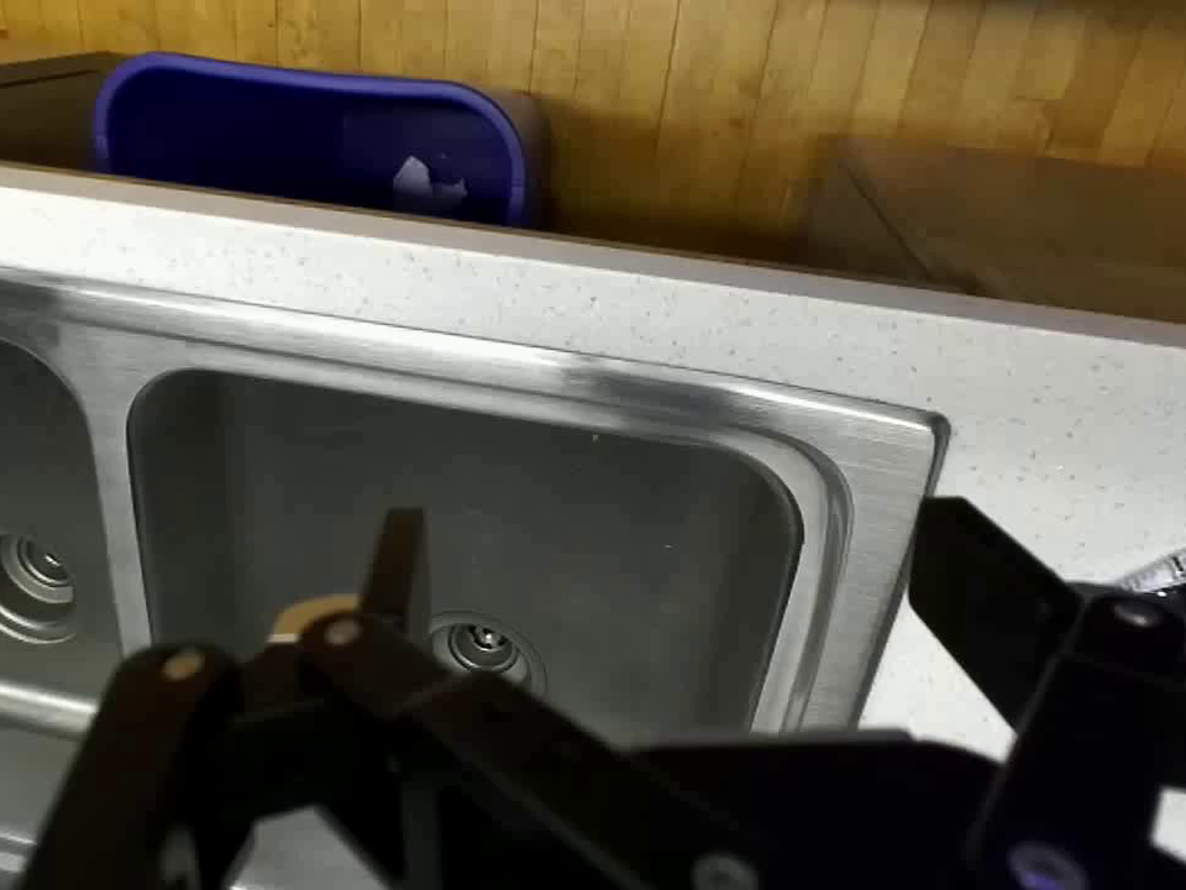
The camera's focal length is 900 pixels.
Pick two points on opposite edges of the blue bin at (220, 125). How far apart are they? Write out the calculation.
Actual size ≈ 39.2 cm
Opposite edges: (96, 105), (542, 162)
Apparent size = √((542 - 96)² + (162 - 105)²) = 450 px
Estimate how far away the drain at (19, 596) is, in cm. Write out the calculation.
Actual size ≈ 9.0 cm
Opposite edges: (19, 535), (19, 638)
Apparent size = 638 - 535 = 103 px
Distance from the camera = focal length × actual size / apparent size = 900 × 9.0 / 103 = 78.6 cm
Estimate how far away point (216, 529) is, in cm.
60.5
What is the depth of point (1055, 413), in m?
0.38
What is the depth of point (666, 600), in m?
0.62
